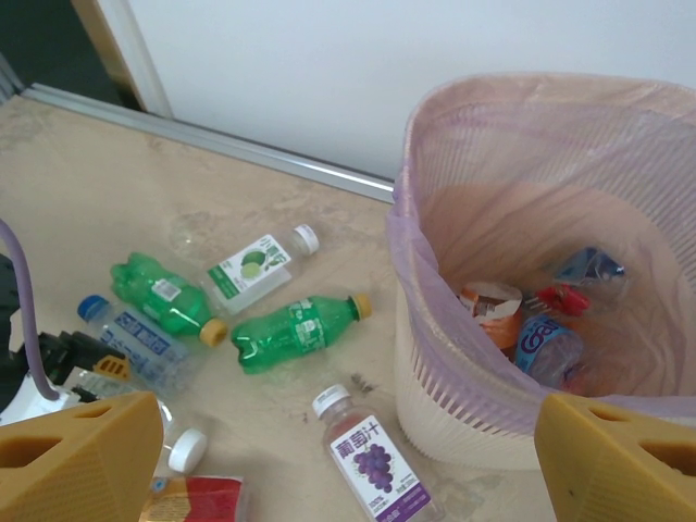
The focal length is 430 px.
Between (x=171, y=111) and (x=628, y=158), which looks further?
(x=171, y=111)

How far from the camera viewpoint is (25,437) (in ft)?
0.235

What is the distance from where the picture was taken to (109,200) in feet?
2.123

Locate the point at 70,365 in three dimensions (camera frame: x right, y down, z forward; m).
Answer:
(-0.244, 0.095, 0.377)

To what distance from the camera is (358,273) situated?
573 millimetres

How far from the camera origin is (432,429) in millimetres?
335

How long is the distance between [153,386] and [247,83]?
19.58 inches

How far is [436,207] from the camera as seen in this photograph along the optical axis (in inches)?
16.18

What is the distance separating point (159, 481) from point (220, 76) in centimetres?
60.3

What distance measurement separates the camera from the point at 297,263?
1.859ft

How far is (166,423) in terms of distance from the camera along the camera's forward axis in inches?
18.28

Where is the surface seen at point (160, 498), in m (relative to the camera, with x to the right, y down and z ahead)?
(-0.165, 0.214, 0.378)

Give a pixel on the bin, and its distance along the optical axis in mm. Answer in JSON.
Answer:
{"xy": [435, 392], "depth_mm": 267}

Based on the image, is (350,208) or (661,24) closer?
(661,24)

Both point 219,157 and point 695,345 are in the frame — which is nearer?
point 695,345

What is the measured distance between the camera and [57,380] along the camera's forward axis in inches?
14.48

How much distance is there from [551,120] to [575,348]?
0.209m

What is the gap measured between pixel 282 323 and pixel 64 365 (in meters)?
0.203
